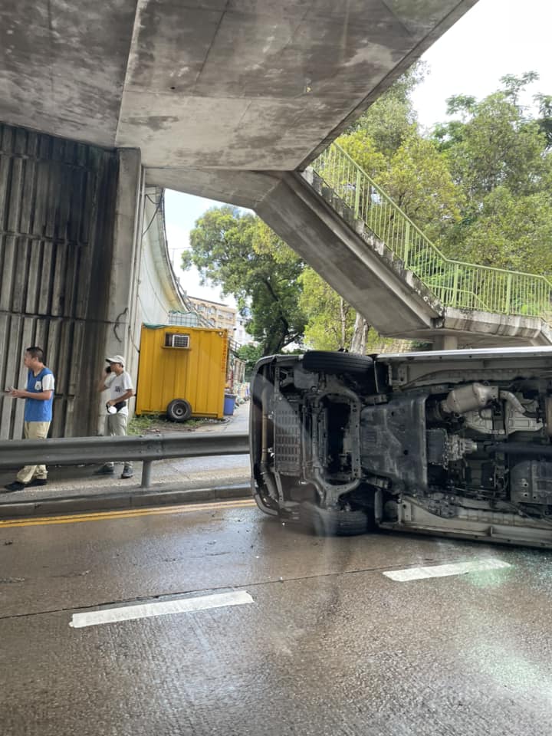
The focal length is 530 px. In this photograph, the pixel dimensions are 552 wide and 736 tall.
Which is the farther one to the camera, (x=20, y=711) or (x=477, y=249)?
(x=477, y=249)

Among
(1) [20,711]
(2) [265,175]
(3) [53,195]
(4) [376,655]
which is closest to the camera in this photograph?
(1) [20,711]

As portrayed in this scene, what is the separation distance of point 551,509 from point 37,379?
18.8 ft

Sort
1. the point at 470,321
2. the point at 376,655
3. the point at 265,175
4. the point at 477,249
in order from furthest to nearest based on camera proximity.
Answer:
1. the point at 477,249
2. the point at 470,321
3. the point at 265,175
4. the point at 376,655

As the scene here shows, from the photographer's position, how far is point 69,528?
500cm

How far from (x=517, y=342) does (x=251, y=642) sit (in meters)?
14.7

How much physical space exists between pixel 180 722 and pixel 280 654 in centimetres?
69

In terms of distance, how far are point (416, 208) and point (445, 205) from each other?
4.04ft

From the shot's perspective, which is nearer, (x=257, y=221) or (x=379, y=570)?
(x=379, y=570)

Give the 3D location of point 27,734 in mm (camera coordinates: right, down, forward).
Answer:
(-976, 1440, 2072)

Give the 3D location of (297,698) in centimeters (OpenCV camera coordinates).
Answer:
(10, 148, 236)

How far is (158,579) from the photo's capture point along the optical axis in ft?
12.2

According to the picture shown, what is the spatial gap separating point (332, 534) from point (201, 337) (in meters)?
10.2

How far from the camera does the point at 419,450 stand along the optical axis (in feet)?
14.9

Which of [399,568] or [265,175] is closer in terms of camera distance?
[399,568]

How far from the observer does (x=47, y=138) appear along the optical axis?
7.84 m

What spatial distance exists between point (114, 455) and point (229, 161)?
207 inches

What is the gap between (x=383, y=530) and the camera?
4945mm

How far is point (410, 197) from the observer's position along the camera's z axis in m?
18.1

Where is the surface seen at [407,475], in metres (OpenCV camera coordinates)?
(1.15, 0.94, 4.60)

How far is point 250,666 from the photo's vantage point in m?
2.61

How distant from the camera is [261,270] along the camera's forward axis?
97.0ft

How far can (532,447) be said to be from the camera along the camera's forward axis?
4.23 m
